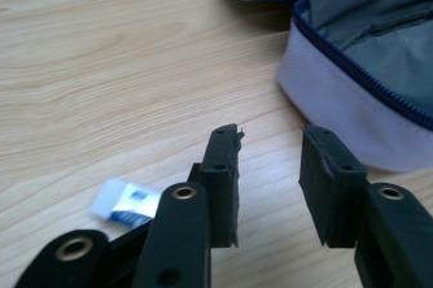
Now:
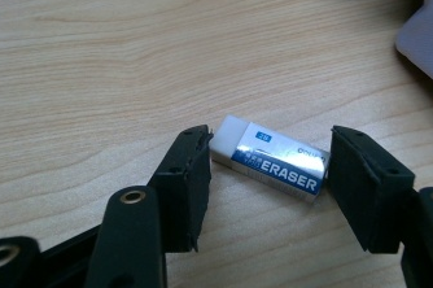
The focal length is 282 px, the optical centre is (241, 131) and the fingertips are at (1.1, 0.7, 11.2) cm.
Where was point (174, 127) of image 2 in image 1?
[80, 160]
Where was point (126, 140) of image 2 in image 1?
[34, 175]
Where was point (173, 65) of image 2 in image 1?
[84, 104]
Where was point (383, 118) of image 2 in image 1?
[261, 139]
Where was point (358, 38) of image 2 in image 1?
[249, 71]
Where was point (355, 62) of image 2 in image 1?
[244, 92]
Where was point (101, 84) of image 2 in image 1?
[15, 126]
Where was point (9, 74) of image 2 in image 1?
out of view
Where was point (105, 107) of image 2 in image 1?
[17, 146]
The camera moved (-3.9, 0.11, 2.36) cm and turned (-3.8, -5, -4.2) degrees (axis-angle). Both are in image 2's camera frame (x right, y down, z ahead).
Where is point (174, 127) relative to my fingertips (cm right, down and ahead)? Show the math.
Same point in image 1: (80, 160)
Lens distortion: small
With the camera's turn undone = (80, 160) rotated by (3.8, 5, 4.2) degrees = (111, 130)
Disparity in x = 111 - 174 = -63 px
Pixels from centre = 111 - 241 = -130 px
Depth = (focal length * move right - pixels from centre * move ahead) / disparity = (282 * (-3.9) - (-130) * 2.36) / (-63) = (-1099.8 - (-306.8)) / (-63) = -793 / (-63) = 12.6 cm
Right of the camera = (x - centre x) * depth / focal length = (174 - 241) * 12.6 / 282 = -3.0 cm
Down from the camera = (y - centre y) * depth / focal length = (127 - 131) * 12.6 / 282 = -0.2 cm
Offset = (right, down, depth) - fingertips = (-3.0, -0.2, 12.6) - (1.1, 0.7, 11.2) = (-4.1, -0.9, 1.4) cm
If I closed now, would that point be between the fingertips? no
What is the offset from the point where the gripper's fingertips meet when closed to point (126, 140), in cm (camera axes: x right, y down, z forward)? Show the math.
Same point in image 1: (34, 175)
Lens distortion: small
With the camera's turn undone = (34, 175) rotated by (3.8, 5, 4.2) degrees = (69, 141)
Disparity in x = 69 - 126 = -57 px
Pixels from centre = 69 - 241 = -172 px
Depth = (focal length * move right - pixels from centre * move ahead) / disparity = (282 * (-3.9) - (-172) * 2.36) / (-57) = (-1099.8 - (-405.92)) / (-57) = -693.88 / (-57) = 12.2 cm
Right of the camera = (x - centre x) * depth / focal length = (126 - 241) * 12.2 / 282 = -5.0 cm
Down from the camera = (y - centre y) * depth / focal length = (140 - 131) * 12.2 / 282 = 0.4 cm
Offset = (right, down, depth) - fingertips = (-5.0, 0.4, 12.2) - (1.1, 0.7, 11.2) = (-6.1, -0.3, 1.0) cm
If I closed now, would that point be between the fingertips? no
